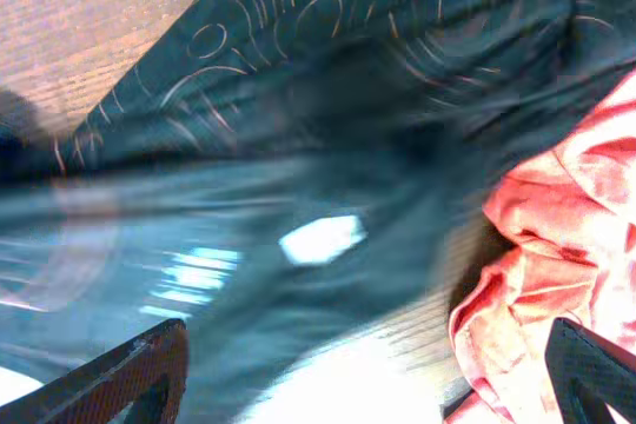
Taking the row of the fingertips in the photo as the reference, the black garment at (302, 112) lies above it.
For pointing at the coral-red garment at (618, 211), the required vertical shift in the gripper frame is down.
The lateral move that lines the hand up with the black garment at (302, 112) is 4.6 centimeters to the left.
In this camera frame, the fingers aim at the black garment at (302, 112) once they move up.
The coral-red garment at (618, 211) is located 24.6 centimeters from the end effector's fingertips.
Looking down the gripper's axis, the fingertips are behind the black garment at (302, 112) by 20.3 centimeters.
